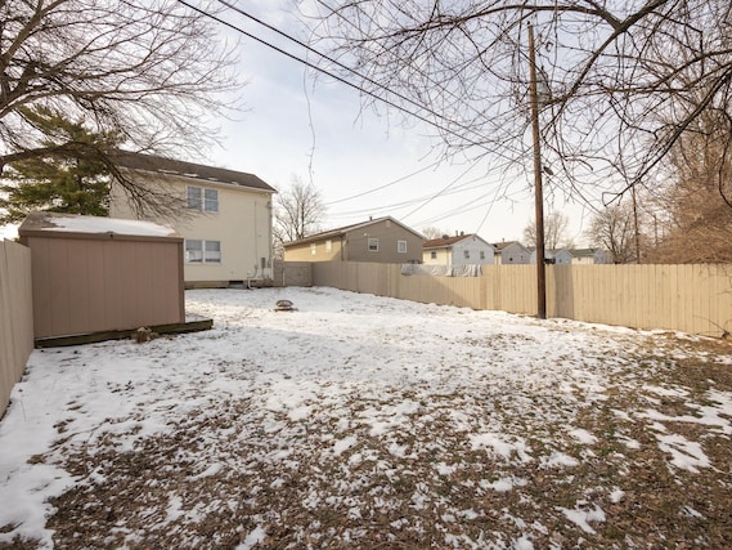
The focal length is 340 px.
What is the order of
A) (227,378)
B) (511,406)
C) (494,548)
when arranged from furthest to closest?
(227,378) → (511,406) → (494,548)

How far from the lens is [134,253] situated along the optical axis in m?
7.36

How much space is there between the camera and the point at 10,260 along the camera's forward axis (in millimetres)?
4443

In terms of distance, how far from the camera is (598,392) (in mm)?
4229

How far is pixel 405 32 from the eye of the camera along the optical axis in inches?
99.1

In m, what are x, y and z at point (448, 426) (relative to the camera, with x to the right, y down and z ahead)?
(0.85, 1.54, 3.39)

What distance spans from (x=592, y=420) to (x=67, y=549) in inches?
172

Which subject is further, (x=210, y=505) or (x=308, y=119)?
(x=308, y=119)

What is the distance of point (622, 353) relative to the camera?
237 inches

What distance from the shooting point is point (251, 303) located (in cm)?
1318

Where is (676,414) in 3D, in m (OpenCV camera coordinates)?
(3.41, 1.53, 3.55)

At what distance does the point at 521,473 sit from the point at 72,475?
3494 mm

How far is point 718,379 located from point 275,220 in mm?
35832

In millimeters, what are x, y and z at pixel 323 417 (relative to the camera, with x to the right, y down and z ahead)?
(-443, 1533, 3643)

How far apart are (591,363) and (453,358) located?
88.3 inches

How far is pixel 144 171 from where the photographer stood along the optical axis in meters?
8.92

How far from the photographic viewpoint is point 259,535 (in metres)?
2.07

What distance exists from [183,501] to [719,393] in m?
5.97

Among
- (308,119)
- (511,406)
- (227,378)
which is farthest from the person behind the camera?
(227,378)

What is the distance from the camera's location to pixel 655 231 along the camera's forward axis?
856cm

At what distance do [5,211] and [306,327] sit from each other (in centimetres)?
1641

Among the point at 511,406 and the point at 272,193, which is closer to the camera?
the point at 511,406

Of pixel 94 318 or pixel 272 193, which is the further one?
pixel 272 193
